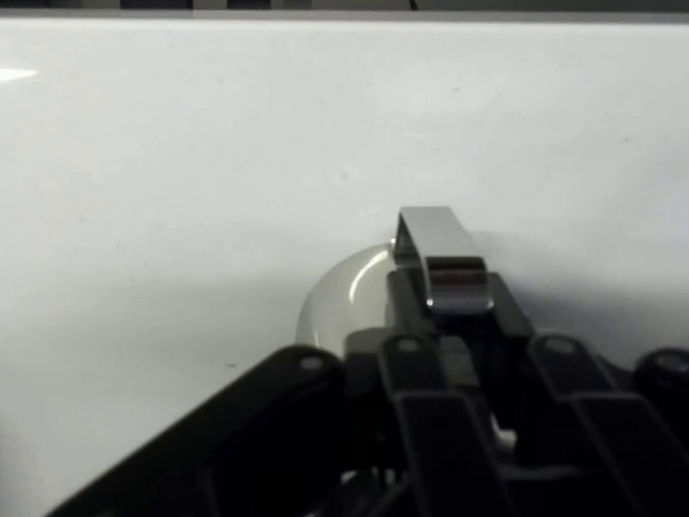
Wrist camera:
Say whether the point at <405, 480> is located less than 1 in from the camera that shot this. (Y/N)
N
Say whether the point at <170, 359> is located less than 8 in from the camera that shot this. (Y/N)
N
Say whether the point at <56, 321> is located less than 20 in from the camera that shot this. (Y/N)
Y
Say whether the point at <478, 336> is located less than 3.5 in from the camera that shot this. (Y/N)
N
Say whether the point at <429, 71> is located less than 6 in from the camera that shot this. (Y/N)
N
